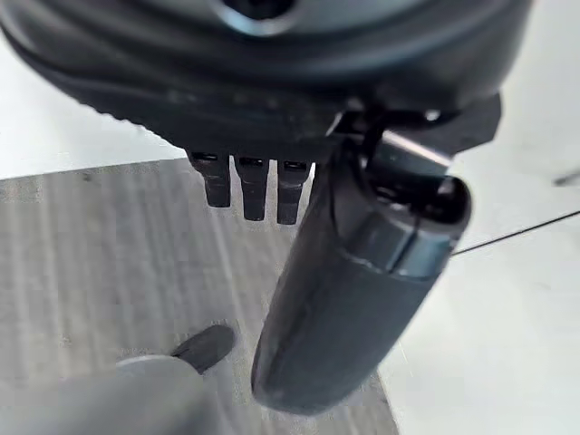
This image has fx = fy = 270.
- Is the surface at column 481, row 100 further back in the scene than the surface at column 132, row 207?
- No
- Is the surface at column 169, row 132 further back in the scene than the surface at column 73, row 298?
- No
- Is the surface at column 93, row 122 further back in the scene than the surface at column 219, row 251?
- No
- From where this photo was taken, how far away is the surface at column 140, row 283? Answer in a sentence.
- I'd say 58.0 centimetres.
